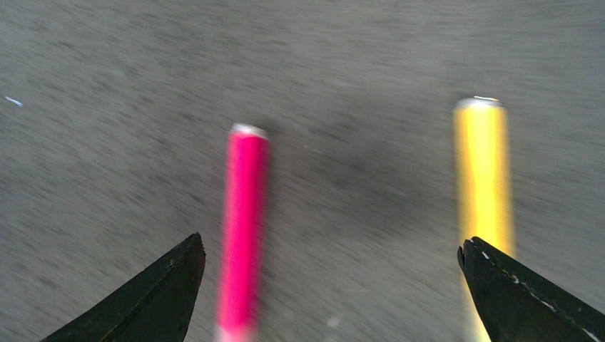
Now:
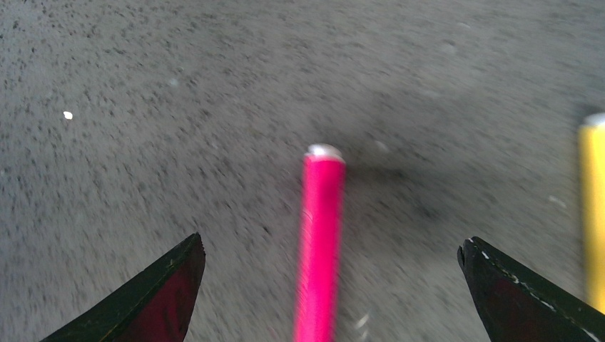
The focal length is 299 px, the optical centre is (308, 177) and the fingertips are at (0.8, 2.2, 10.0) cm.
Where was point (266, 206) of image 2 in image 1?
[200, 181]
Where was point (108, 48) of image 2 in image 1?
[56, 42]
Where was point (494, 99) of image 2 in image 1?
[394, 88]
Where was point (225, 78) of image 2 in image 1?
[164, 70]
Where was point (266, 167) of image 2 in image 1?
[200, 147]
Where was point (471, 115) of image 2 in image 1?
[376, 102]
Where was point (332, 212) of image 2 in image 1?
[253, 183]
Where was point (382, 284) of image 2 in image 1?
[302, 247]
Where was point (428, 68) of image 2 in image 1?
[341, 62]
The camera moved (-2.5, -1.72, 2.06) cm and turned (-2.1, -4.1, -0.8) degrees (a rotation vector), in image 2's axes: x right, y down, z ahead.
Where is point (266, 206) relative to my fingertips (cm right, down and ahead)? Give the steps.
Match in image 1: (200, 181)
Lens distortion: small
With the camera's turn undone = (200, 181) rotated by (2.1, 4.1, 0.8) degrees = (224, 169)
Shift in x = 224 - 266 = -42 px
Pixels from centre = 224 - 308 = -84 px
Depth = (focal length * move right - pixels from centre * move ahead) / shift = (299 * (-2.5) - (-84) * 2.06) / (-42) = (-747.5 - (-173.04)) / (-42) = -574.46 / (-42) = 13.7 cm
Right of the camera = (x - centre x) * depth / focal length = (266 - 308) * 13.7 / 299 = -1.9 cm
Down from the camera = (y - centre y) * depth / focal length = (206 - 177) * 13.7 / 299 = 1.3 cm
From the fingertips = (right, down, depth) - fingertips = (-1.9, 1.3, 13.7) - (0.8, 2.2, 10.0) = (-2.7, -0.9, 3.7) cm
Between the fingers? no
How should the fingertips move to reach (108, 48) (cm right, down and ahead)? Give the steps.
Match in image 1: (56, 42)
Lens distortion: small, but the shift is too small to rely on once the turn is undone
Estimated depth ~ 14.3 cm
Right of the camera ~ -9.7 cm
Down from the camera ~ -6.3 cm
From the fingertips = (right, down, depth) - fingertips = (-9.7, -6.3, 14.3) - (0.8, 2.2, 10.0) = (-10.5, -8.5, 4.3) cm
Between the fingers? no
